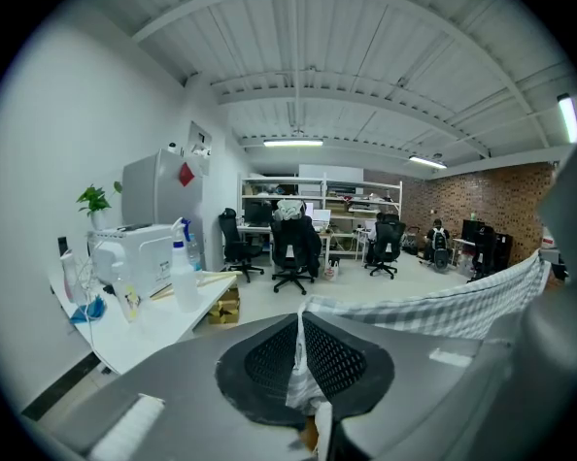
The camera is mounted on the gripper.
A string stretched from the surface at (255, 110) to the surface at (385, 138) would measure 272 centimetres.
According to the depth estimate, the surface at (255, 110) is 213 centimetres from the camera.
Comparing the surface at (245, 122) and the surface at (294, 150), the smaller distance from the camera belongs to the surface at (245, 122).
